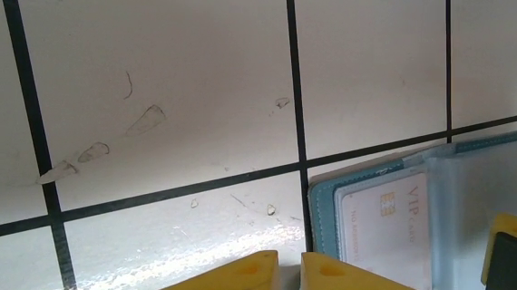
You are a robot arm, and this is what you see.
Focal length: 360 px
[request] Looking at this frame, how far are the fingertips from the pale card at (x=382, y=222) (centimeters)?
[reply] 10.4cm
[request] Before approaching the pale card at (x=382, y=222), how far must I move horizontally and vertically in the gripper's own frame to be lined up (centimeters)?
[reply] right 4.9cm, then down 4.9cm
